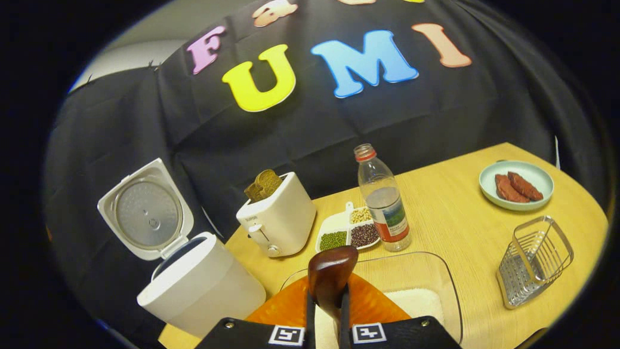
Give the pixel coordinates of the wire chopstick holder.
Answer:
(533, 260)

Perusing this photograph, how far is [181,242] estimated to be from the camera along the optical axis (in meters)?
0.415

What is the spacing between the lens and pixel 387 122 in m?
0.653

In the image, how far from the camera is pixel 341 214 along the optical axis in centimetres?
54.0

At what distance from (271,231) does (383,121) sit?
1.881ft

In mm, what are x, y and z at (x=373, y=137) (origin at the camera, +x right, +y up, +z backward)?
(235, 164, -688)

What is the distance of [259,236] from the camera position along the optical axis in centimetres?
44.4

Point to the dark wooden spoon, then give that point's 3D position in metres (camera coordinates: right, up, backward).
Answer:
[330,274], at (0.010, -0.059, -0.089)

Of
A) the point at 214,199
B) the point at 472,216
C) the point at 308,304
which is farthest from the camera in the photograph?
the point at 214,199

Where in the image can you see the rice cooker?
(202, 286)

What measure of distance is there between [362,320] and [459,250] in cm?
29.5

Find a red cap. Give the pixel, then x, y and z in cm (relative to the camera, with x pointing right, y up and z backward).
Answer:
[366, 155], at (8.2, 3.2, -27.3)

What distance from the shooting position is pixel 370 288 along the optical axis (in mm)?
99

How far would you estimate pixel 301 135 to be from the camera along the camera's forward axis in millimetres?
758

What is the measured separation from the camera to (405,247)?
0.314m

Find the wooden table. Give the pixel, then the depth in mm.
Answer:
[450, 214], 331 mm

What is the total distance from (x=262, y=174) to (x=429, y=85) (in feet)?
2.255

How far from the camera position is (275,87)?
0.712 meters

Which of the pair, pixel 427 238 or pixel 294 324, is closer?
pixel 294 324

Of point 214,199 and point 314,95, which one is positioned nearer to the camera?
point 314,95

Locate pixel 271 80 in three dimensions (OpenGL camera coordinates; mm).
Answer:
(-166, 450, -710)

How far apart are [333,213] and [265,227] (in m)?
0.235
